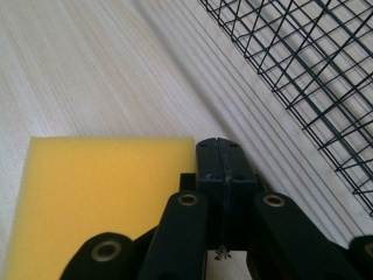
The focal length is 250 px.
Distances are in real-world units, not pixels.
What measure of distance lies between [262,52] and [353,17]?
0.211ft

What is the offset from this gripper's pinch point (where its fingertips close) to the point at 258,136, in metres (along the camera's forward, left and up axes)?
(0.023, -0.028, 0.008)

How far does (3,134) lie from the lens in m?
0.14

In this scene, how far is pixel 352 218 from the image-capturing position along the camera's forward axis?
12.2cm

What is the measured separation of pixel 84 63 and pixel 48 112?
36mm

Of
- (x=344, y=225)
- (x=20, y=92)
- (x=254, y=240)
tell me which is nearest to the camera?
(x=254, y=240)

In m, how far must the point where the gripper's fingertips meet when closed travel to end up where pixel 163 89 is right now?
0.05

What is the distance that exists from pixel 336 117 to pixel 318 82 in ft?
0.07

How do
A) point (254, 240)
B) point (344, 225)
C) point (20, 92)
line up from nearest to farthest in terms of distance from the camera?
point (254, 240), point (344, 225), point (20, 92)

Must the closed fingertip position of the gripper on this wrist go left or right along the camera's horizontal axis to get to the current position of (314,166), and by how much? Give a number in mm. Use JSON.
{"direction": "right", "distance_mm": 56}

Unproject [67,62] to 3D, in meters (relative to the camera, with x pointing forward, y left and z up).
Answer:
(0.152, 0.071, 0.046)

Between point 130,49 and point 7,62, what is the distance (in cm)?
7.4

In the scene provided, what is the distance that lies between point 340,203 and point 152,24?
0.484 feet

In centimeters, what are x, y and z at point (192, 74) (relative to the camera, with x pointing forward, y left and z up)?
(14.7, -0.4, 3.8)

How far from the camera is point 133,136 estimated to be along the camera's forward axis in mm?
137

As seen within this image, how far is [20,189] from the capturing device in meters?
0.12

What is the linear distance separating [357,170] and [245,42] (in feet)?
0.31

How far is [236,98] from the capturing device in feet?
0.47

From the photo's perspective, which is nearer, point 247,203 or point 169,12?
point 247,203

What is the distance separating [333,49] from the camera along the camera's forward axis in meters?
0.15

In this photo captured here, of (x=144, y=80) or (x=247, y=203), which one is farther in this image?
(x=144, y=80)

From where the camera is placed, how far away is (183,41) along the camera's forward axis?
0.15 metres

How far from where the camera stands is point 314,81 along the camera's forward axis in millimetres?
144

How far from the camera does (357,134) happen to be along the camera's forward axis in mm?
134

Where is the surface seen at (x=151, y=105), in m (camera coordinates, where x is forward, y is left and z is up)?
(0.142, 0.020, 0.019)

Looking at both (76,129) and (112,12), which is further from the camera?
(112,12)

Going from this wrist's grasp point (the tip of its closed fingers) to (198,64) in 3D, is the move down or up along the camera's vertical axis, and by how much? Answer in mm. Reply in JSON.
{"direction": "up", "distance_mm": 51}
